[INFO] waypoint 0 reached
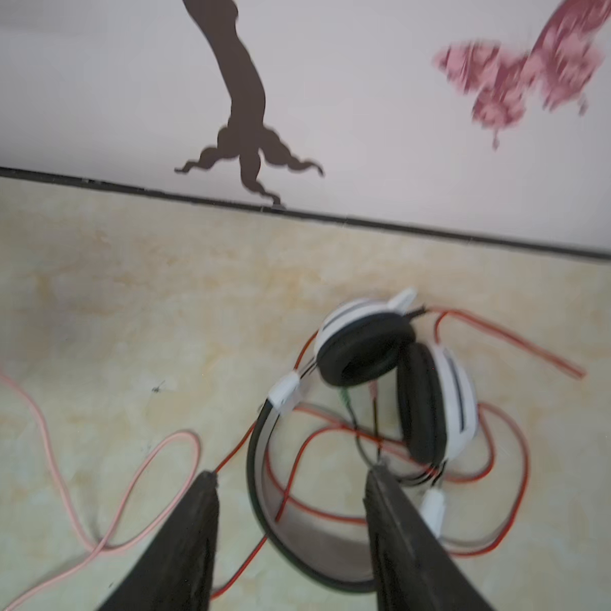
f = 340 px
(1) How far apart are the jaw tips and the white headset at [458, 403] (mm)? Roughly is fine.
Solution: 227 mm
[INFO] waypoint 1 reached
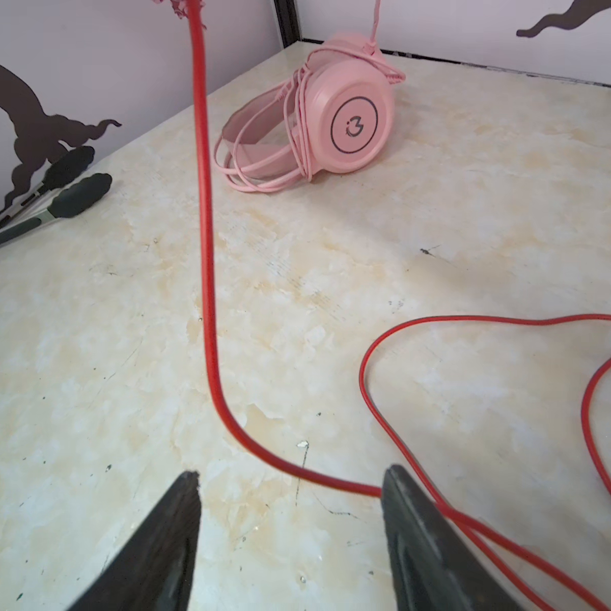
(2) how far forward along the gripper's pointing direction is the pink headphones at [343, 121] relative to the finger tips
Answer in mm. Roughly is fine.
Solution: 312 mm
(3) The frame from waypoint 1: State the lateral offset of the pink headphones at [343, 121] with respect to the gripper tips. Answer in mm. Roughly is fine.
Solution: 58 mm right
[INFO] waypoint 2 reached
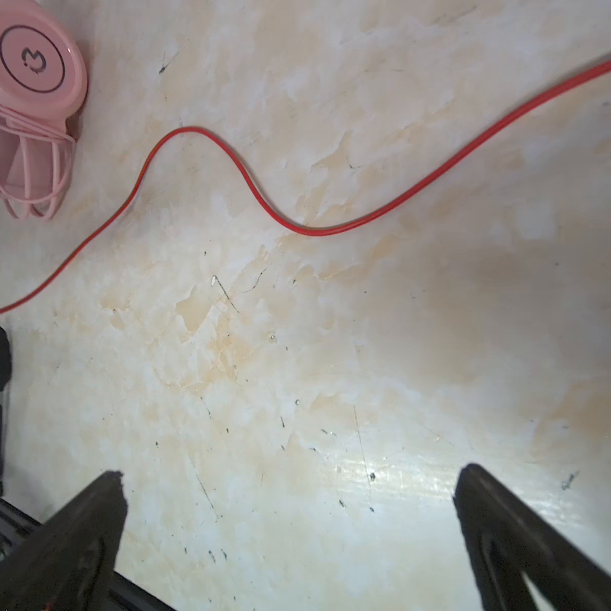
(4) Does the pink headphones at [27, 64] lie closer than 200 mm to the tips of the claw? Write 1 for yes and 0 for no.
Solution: 0
